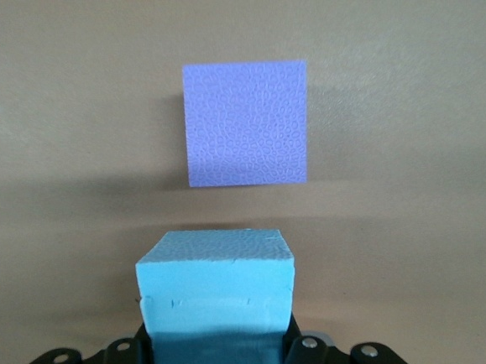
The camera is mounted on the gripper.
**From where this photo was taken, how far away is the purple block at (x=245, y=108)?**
I'd estimate 14.7 centimetres.

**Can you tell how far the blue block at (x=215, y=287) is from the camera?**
I'd say 11.4 centimetres.

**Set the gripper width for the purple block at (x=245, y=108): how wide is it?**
Around 5.5 centimetres across.

